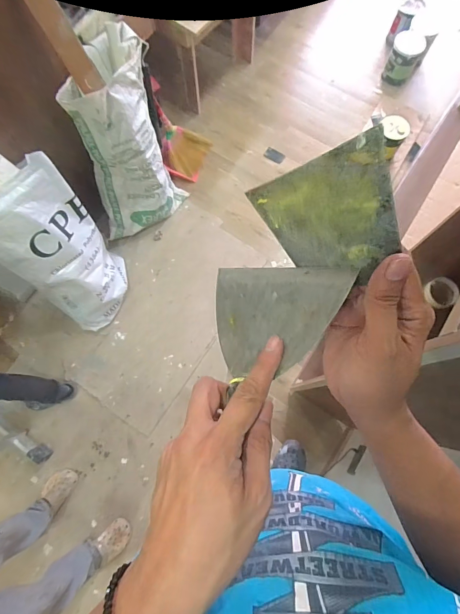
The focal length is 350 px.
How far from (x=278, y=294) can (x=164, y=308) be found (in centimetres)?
158.8

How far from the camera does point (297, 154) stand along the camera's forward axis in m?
2.144

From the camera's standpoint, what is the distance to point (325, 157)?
0.730 feet

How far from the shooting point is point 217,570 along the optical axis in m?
0.213

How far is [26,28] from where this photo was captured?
1.102 m

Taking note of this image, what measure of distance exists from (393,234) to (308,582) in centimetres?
25.4

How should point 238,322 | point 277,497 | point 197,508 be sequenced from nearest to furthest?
point 197,508 < point 238,322 < point 277,497

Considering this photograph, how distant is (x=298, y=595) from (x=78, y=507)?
1.680 metres

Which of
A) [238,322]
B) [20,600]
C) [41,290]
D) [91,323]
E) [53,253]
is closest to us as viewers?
[238,322]

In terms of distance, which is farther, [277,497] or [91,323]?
[91,323]

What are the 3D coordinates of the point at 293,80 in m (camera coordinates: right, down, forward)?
(0.401, -1.423, 2.205)

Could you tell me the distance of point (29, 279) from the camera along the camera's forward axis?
58.58 inches

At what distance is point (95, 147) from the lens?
1.467 m

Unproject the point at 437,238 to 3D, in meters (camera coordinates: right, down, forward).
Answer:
(0.543, -0.180, 0.914)

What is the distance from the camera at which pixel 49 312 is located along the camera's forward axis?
1777mm

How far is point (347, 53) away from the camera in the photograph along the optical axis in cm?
222.9

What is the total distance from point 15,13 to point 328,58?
1866mm

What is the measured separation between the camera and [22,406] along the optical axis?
1.680 meters

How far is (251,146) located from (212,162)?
242mm

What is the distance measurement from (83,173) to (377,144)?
1.653m

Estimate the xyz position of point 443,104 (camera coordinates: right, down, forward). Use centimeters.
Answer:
(126.8, -120.3, 207.9)

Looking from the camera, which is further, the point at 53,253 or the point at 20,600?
the point at 53,253

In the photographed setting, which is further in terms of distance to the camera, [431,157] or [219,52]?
[219,52]
